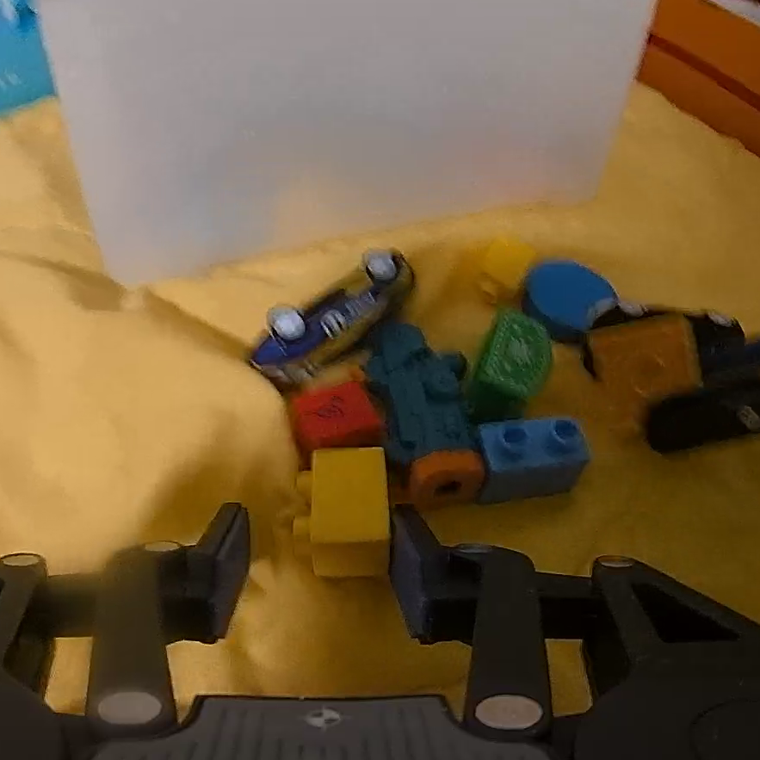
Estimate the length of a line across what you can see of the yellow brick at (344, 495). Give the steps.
True size: about 3.4 cm
Opposite edges: (342, 448), (348, 578)
Size in the image = sqrt((348 - 342)^2 + (578 - 448)^2) = 130 px
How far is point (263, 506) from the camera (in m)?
0.170
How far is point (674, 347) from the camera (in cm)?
17.1
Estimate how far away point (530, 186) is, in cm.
27.2
